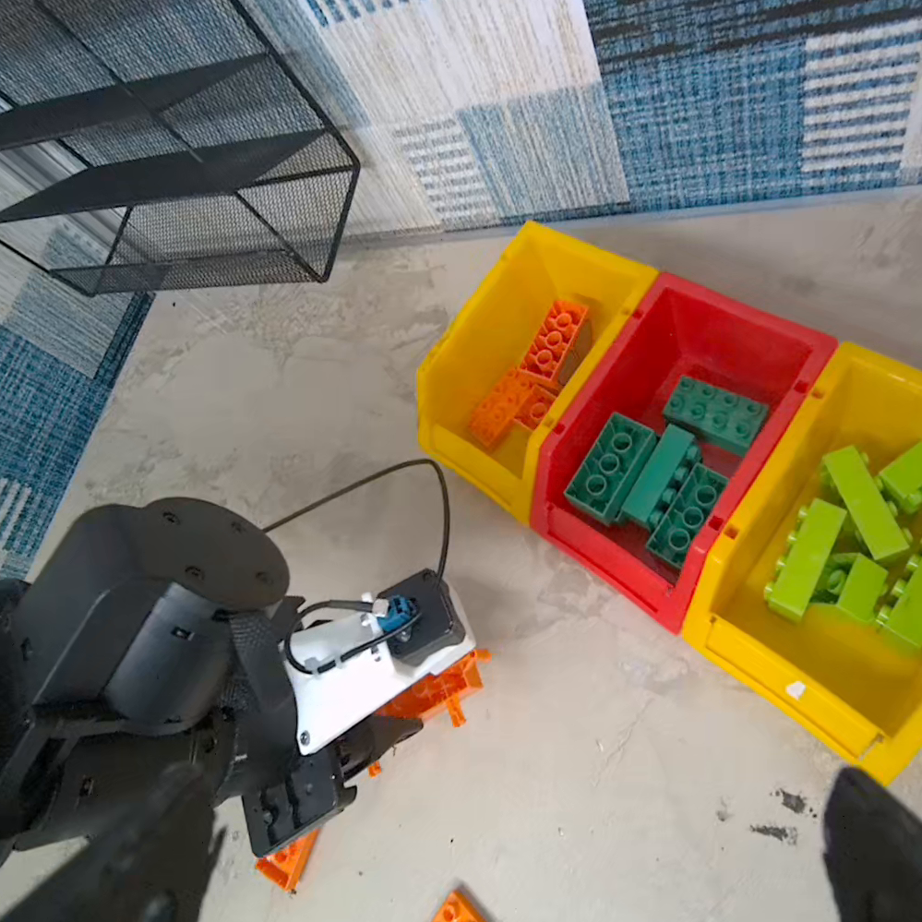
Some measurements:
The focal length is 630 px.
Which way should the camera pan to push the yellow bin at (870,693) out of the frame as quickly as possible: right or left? left
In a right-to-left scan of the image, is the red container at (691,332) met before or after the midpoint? before
